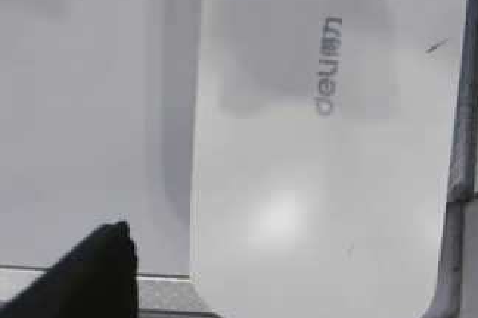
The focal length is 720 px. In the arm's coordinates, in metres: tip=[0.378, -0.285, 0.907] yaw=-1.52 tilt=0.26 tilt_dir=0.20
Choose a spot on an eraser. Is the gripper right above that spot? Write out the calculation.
Eraser: pixel (326, 55)
Where the gripper would land: (319, 187)
Error right in the picture ≈ 0.002 m
Error up in the picture ≈ 0.032 m
Picture right, in the arm's axes = (cos(yaw), sin(yaw)) = (cos(-1.52), sin(-1.52)) = (0.051, -0.999)
Picture up, in the arm's axes = (-sin(yaw), cos(yaw)) = (0.999, 0.051)
Move = error right · picture right + error up · picture up = 0.002 · (0.051, -0.999) + 0.032 · (0.999, 0.051) = (0.032, 0.000) m
Goal = tip + move = (0.378, -0.285) + (0.032, 0.000) = (0.410, -0.285) m
Length of the move = √(0.032² + 0.000²) = 0.032 m
Lined up (within 0.02 m)? 0.032 ≥ 0.02, so no
